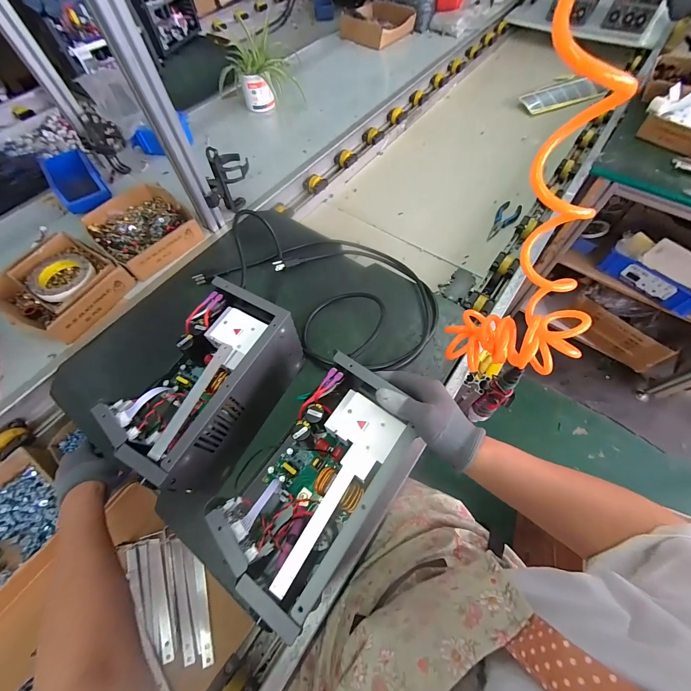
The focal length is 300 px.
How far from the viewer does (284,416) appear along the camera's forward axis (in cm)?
53.4

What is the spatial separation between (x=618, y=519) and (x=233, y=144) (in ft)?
3.787

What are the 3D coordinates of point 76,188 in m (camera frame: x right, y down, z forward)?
(-0.651, -0.380, 0.737)

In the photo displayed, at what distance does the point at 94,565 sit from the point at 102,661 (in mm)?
82

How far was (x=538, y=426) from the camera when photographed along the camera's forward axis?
1227 millimetres

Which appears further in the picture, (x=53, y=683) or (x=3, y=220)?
(x=3, y=220)

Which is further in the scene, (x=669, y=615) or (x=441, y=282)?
(x=441, y=282)

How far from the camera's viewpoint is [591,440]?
1185mm

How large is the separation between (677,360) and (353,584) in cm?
148.1

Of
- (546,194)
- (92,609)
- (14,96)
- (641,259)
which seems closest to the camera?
(546,194)

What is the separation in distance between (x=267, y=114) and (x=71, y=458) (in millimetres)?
1100

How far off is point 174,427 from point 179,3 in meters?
1.727

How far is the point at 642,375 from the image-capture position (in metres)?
1.277

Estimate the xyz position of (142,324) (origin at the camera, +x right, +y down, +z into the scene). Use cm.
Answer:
(-43.4, -4.5, 65.0)

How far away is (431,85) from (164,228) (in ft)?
3.499

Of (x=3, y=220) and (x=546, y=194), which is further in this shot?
(x=3, y=220)

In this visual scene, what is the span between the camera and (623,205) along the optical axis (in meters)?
1.091

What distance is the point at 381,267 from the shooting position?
64.0 cm

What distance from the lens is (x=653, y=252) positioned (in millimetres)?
950

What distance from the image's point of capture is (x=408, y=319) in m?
0.597

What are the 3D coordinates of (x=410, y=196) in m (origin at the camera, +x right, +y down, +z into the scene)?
(0.189, -0.435, 0.891)

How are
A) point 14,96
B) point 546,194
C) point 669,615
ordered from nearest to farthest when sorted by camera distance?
point 669,615, point 546,194, point 14,96

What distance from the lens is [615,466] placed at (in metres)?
1.149
